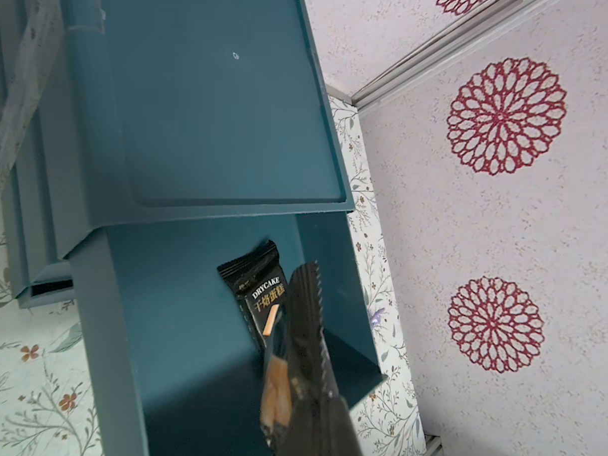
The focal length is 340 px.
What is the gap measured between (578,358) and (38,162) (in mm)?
738

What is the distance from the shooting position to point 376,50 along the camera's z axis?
70.3cm

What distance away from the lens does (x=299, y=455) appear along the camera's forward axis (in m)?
0.071

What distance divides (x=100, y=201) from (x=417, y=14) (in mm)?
677

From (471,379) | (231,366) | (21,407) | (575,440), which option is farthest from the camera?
(471,379)

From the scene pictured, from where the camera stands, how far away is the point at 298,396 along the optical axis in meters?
0.092

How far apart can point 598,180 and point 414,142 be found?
0.351m

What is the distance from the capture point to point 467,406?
0.670 m

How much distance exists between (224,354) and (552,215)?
1.971ft

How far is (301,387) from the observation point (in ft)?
0.303

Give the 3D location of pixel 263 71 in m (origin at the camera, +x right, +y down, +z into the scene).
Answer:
(-0.028, -0.103, 0.240)

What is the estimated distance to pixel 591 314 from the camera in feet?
1.721

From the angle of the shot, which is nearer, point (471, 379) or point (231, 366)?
point (231, 366)

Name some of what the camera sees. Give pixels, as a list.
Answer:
- held packet (287, 365)

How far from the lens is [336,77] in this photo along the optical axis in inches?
29.91

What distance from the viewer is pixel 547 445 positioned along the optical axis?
570mm

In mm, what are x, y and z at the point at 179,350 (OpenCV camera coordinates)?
(-76, 71, 215)
